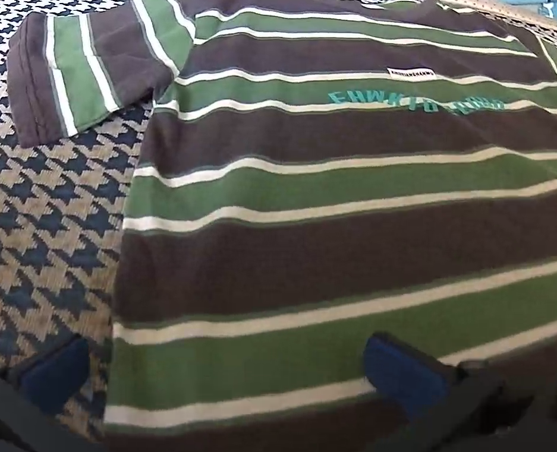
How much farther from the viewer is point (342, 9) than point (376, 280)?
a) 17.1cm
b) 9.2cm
a) 17.1cm
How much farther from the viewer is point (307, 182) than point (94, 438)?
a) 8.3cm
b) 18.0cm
a) 8.3cm
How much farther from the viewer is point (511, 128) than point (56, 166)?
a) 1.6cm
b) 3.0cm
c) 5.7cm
c) 5.7cm
